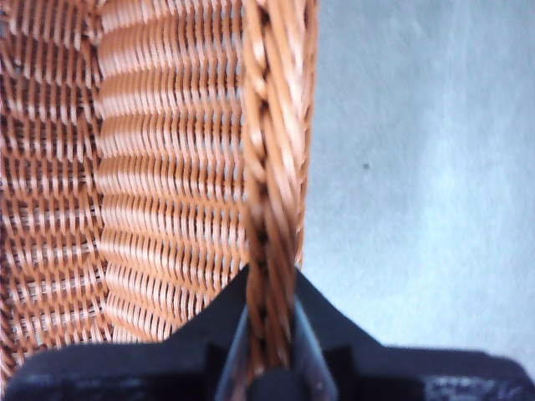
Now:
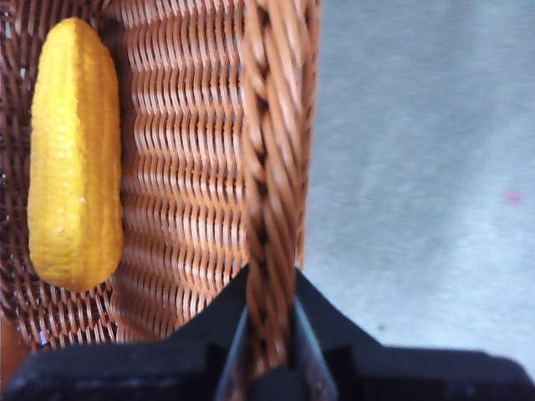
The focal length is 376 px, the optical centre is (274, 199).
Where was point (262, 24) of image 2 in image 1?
moved
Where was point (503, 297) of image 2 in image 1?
hidden
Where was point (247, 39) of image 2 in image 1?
moved
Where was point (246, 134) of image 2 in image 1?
moved
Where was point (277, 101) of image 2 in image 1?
moved
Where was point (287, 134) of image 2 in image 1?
moved
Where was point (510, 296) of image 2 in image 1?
hidden
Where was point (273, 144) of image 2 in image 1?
moved
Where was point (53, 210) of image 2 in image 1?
out of view
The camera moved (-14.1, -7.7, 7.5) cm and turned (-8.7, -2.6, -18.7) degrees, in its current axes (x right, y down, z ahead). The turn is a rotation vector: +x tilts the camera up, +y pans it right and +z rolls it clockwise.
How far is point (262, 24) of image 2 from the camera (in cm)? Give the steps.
In image 1: it moved, so can't triangulate
Estimated depth ≈ 9.3 cm
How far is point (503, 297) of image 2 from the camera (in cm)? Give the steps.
In image 1: hidden, so can't triangulate
Estimated depth ≈ 27.0 cm
